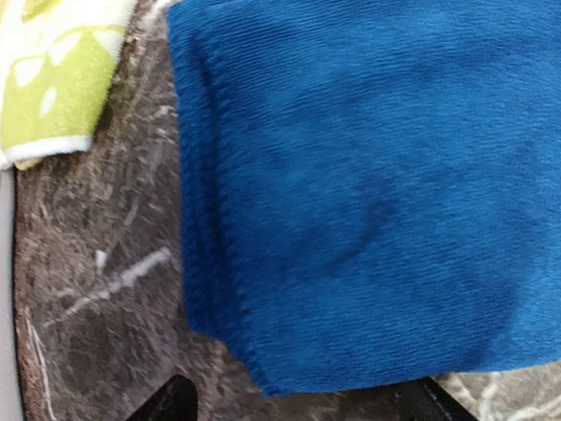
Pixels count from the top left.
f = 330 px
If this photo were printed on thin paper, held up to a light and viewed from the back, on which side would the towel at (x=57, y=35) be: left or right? Right
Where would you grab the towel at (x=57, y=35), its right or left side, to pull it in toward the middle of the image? Right
